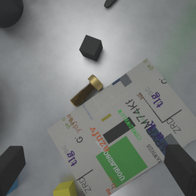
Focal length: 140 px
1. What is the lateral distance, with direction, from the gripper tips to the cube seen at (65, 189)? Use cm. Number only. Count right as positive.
-4.1
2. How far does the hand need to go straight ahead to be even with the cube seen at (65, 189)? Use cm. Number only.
7.4
